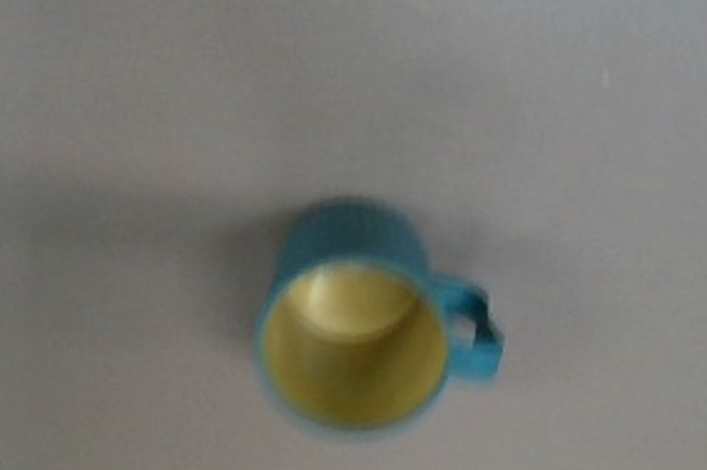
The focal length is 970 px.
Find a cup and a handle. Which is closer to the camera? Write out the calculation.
Cup: at (364, 334), depth ≈ 48.8 cm
Handle: at (476, 351), depth ≈ 42.7 cm
Depths: 42.7 < 48.8
Closer to the camera: handle
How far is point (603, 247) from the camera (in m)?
0.472
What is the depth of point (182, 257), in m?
0.484
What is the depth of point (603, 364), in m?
0.493
